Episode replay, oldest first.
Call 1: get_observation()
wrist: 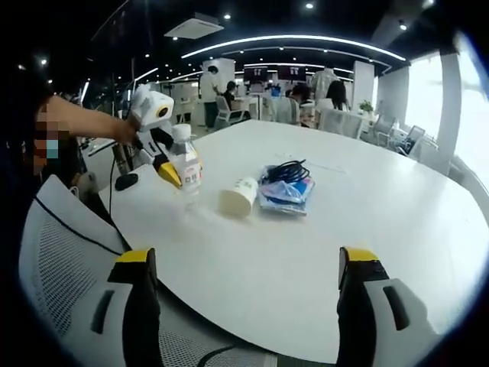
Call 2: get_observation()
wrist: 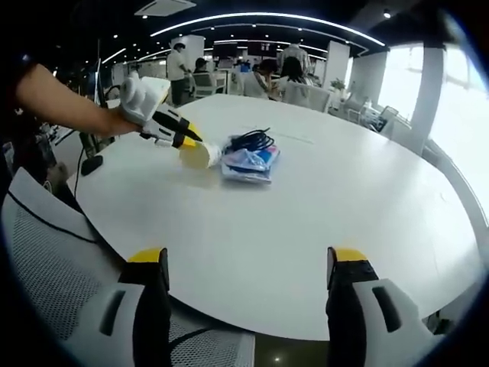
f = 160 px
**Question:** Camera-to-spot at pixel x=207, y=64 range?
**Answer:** Around 2.367 m.

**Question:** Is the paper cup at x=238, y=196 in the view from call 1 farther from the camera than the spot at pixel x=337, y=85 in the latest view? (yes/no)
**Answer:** No.

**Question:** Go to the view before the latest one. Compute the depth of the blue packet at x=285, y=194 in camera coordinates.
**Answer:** Around 0.362 m.

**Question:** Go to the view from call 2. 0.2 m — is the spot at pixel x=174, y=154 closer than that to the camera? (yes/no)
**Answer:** No.

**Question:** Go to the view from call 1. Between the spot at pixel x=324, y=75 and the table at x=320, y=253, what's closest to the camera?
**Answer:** The table at x=320, y=253.

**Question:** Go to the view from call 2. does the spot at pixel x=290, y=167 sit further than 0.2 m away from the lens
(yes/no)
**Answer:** Yes.

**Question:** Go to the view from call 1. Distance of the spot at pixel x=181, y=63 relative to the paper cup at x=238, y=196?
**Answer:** Around 6.555 m.

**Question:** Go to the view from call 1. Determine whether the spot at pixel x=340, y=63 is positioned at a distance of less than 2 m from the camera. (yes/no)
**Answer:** No.

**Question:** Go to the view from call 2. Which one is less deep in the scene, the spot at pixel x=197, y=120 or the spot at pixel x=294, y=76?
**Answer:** The spot at pixel x=197, y=120.

